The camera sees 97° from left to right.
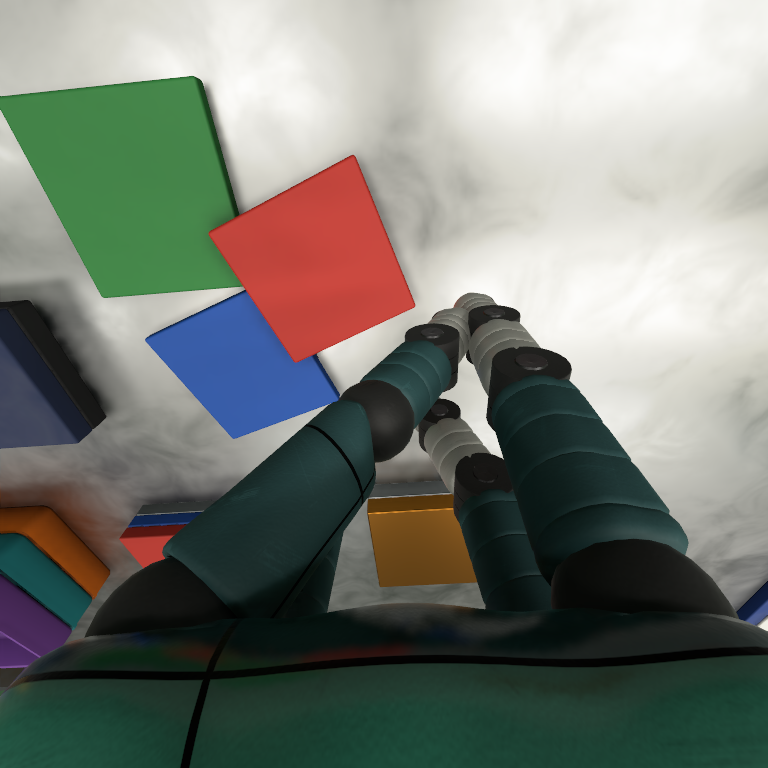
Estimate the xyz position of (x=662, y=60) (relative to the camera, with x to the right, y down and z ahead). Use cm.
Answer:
(14.9, -17.3, 18.0)

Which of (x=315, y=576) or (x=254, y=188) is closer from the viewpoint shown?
(x=315, y=576)

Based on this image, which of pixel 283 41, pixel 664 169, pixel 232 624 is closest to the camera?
pixel 232 624

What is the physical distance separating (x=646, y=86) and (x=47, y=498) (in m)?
0.611

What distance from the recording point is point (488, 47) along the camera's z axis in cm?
17.7

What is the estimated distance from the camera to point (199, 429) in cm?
31.5

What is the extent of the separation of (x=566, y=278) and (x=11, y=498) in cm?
58.2

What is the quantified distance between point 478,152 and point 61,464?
459mm

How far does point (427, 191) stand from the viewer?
21.2 centimetres

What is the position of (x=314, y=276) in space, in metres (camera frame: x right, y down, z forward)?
(-0.046, -0.071, 0.224)

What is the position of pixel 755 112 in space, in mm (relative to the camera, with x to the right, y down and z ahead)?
(212, -155, 192)

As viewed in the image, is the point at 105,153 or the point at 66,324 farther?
the point at 66,324

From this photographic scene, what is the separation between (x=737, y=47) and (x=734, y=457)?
0.342 meters

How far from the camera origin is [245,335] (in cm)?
25.3

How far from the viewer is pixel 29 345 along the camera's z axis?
24.4 cm

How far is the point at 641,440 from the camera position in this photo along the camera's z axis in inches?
12.85

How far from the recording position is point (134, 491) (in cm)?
36.0

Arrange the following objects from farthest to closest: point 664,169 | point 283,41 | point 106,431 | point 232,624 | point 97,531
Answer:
point 97,531, point 106,431, point 664,169, point 283,41, point 232,624

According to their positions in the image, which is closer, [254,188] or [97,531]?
[254,188]

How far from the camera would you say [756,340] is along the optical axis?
0.270m

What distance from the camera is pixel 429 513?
32.7 cm

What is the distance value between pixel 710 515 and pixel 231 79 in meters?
0.595

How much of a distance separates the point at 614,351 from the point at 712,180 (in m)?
0.120
